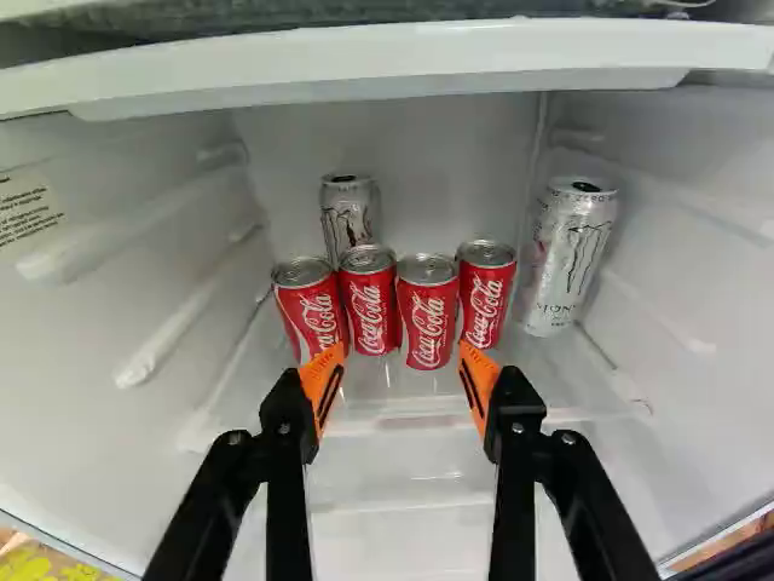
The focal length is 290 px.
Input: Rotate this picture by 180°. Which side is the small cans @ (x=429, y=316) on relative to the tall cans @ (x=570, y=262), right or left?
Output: right
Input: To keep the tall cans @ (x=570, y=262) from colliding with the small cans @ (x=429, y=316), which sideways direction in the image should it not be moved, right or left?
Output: left
